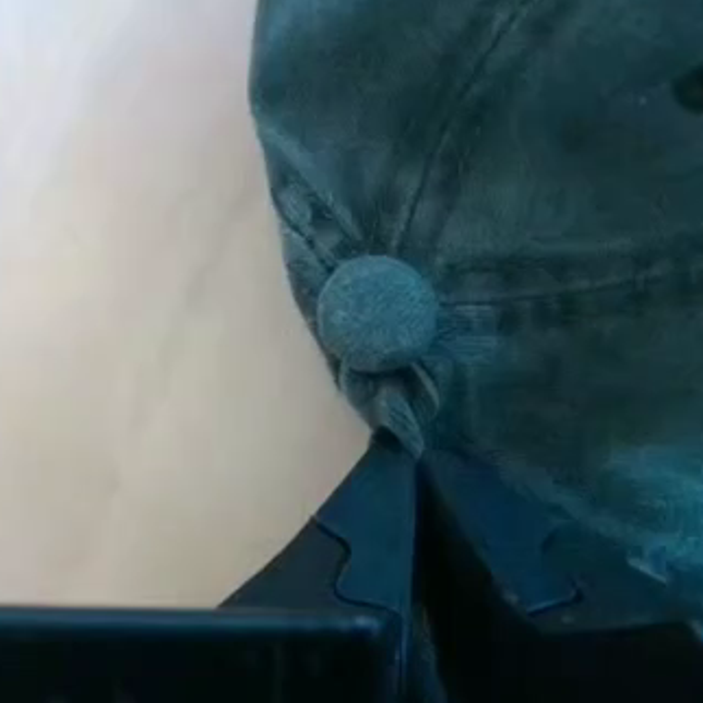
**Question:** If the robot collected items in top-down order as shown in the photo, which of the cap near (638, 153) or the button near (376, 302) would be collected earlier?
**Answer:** the cap

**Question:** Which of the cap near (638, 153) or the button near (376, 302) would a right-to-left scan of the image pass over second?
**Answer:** the button

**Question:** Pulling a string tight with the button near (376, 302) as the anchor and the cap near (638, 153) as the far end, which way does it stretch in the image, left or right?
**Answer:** right

